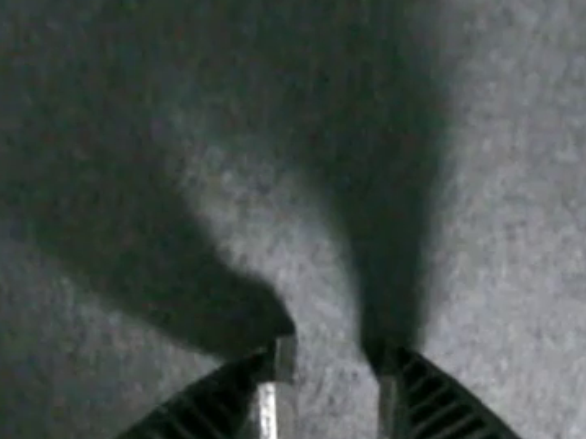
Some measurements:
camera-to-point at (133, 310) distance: 12 cm
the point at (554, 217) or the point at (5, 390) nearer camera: the point at (554, 217)
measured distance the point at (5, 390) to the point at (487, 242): 8 cm
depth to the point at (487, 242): 11 cm
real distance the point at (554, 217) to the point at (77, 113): 7 cm
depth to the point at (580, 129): 10 cm
